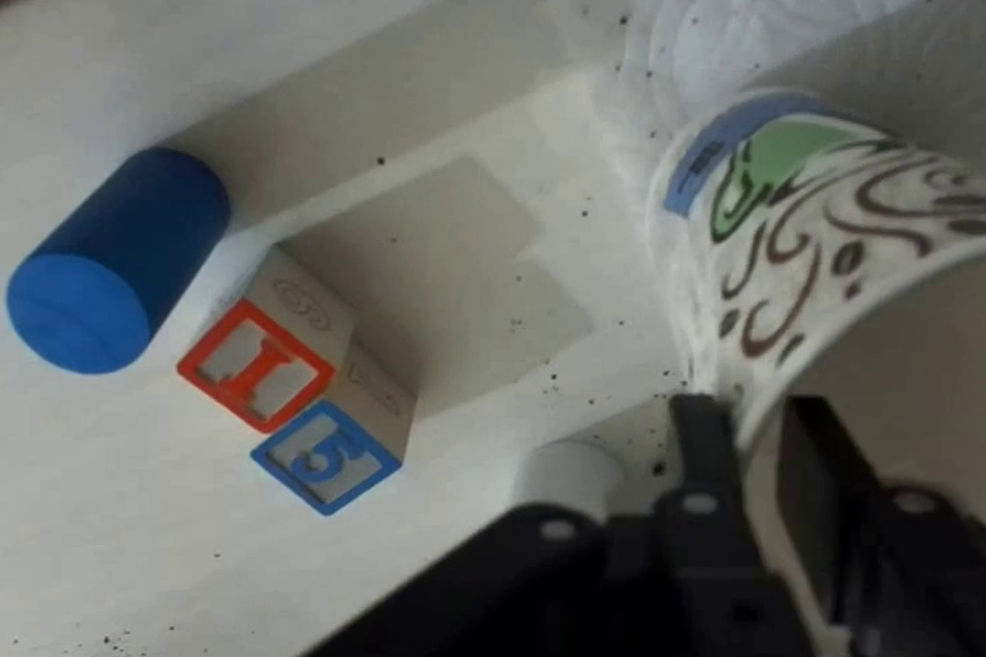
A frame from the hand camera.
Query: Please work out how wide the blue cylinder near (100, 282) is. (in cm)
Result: Around 2.8 centimetres, I'd say.
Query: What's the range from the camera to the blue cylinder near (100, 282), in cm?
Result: About 19.7 centimetres from the camera.
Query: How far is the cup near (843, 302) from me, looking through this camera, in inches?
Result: I'd say 5.7 inches.
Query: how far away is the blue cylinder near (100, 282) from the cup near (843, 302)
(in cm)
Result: 14.4 centimetres or so.
